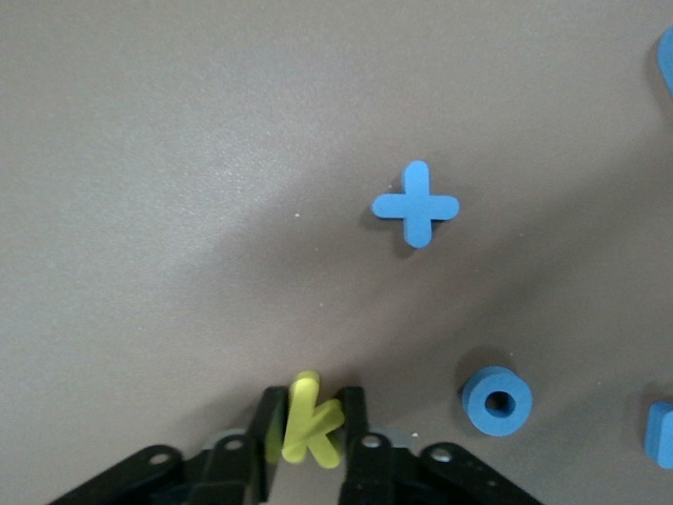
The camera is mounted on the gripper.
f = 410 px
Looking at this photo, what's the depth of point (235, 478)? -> 0.095 m.
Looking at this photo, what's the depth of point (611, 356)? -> 0.158 m.
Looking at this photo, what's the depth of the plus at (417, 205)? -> 0.145 m.
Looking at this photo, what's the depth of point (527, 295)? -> 0.155 m.
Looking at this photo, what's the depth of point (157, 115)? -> 0.146 m.
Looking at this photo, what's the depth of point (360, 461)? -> 0.108 m.
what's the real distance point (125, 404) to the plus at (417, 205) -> 0.134 m.
